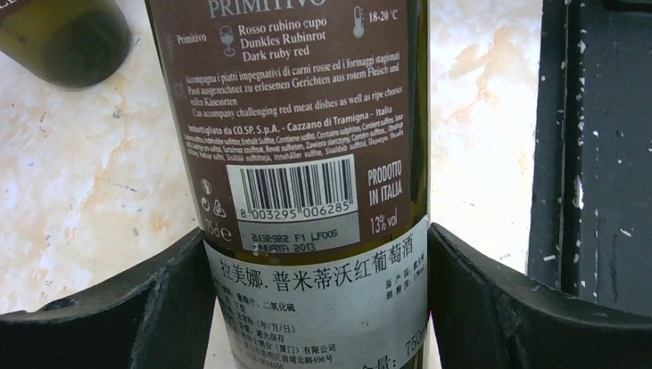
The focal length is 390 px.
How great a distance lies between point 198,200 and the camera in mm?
105

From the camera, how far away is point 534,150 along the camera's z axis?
220 millimetres

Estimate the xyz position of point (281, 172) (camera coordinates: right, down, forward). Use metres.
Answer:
(-0.010, -0.003, 0.088)

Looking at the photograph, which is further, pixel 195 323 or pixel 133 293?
pixel 195 323

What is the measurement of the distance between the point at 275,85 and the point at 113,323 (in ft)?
0.177

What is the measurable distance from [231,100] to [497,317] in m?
0.073

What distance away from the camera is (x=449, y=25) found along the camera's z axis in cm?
25.0

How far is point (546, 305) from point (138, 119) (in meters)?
0.255

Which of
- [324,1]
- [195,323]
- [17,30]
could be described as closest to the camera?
[324,1]

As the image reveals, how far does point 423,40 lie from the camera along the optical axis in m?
0.095

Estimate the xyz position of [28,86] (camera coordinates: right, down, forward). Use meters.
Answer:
(-0.215, -0.071, 0.275)

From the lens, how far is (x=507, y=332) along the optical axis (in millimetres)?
75

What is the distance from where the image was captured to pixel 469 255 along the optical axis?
0.355ft

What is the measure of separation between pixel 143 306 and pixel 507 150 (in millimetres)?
205

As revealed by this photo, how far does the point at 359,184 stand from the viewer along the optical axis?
9.1cm

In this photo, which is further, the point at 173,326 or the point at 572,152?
the point at 572,152

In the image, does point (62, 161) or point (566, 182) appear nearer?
point (566, 182)

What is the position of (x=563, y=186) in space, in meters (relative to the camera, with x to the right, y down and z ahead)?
(0.131, 0.001, 0.212)

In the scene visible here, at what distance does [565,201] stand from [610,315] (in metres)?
0.162

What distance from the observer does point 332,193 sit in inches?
3.54

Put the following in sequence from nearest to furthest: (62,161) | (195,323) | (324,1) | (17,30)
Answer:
(324,1)
(195,323)
(17,30)
(62,161)

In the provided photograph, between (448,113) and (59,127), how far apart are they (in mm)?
258

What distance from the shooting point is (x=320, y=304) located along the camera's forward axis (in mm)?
99
